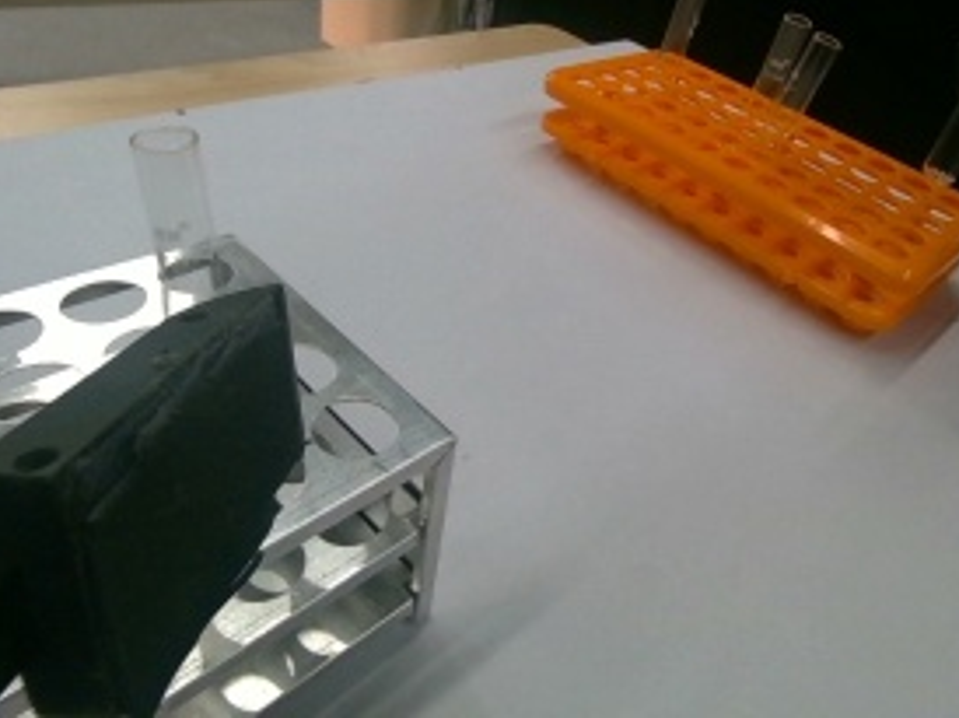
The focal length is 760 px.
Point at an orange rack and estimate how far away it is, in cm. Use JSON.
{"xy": [845, 225], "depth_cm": 37.3}
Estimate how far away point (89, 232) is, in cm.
32.0
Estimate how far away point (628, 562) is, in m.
0.246
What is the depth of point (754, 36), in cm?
124.8
